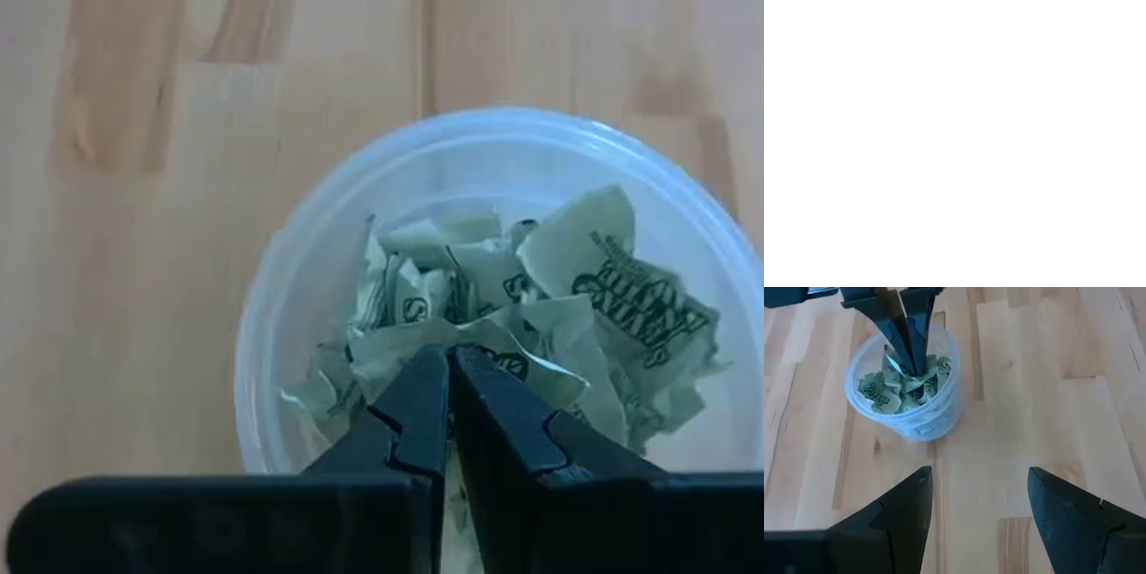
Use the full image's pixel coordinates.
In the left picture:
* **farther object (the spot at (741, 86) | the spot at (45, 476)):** The spot at (741, 86)
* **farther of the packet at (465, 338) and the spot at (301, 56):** The spot at (301, 56)
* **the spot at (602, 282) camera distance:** 11.4 centimeters
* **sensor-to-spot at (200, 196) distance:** 19.3 centimeters
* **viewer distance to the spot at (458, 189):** 11.8 centimeters
